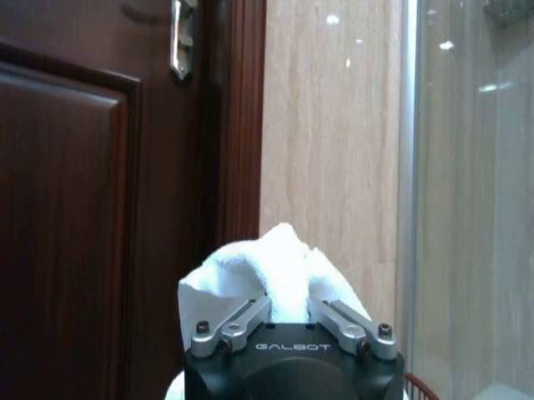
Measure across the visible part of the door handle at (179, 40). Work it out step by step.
True size ≈ 4.4 cm
Edges: (170, 40), (193, 40)
Size in pixels = 193 − 170 = 23 px
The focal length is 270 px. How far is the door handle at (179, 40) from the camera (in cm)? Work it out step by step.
Distance from the camera = focal length × true size ÷ size in pixels = 270 × 4.4 ÷ 23 = 51.7 cm
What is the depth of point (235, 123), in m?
0.488
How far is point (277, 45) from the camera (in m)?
0.551
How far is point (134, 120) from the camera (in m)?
0.494
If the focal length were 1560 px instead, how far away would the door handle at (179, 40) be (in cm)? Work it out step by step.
Distance from the camera = focal length × true size ÷ size in pixels = 1560 × 4.4 ÷ 23 = 298.4 cm
